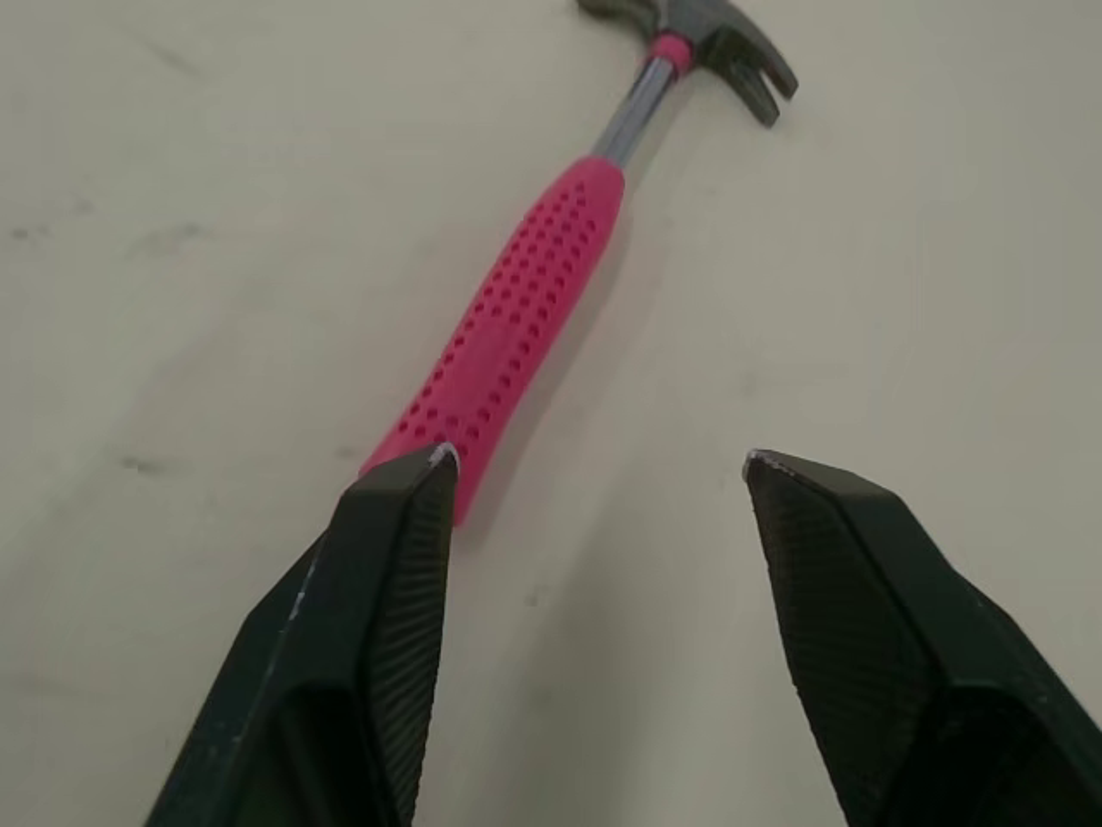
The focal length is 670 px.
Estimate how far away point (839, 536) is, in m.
0.07
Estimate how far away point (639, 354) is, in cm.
15.2
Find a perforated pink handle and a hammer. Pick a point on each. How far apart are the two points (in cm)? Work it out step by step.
Perforated pink handle: at (526, 300), depth ≈ 14.3 cm
Hammer: at (465, 404), depth ≈ 13.3 cm
Offset in the image plane ≈ 2.5 cm
Depth offset = 14.3 − 13.3 = 1.0 cm
Straight-line distance = √(offset in the image plane² + depth offset²) = √(2.5² + 1.0²) = 2.7 cm
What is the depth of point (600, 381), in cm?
14.7
